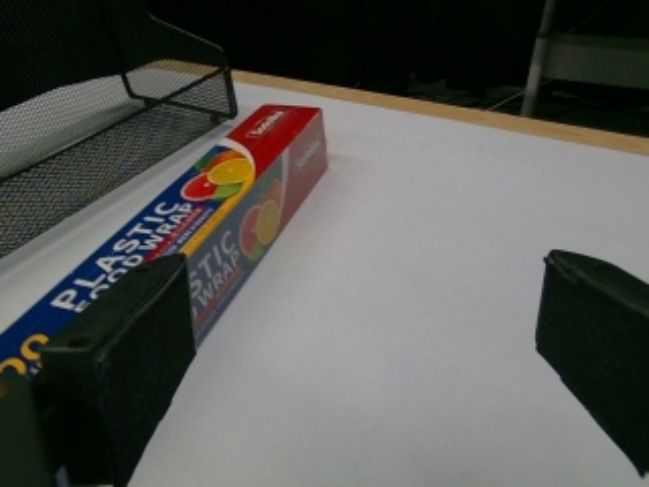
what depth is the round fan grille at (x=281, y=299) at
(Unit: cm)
There isn't a round fan grille in this view.

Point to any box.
(x=203, y=230)

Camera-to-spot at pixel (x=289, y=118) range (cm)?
I'd estimate 33.2 cm.

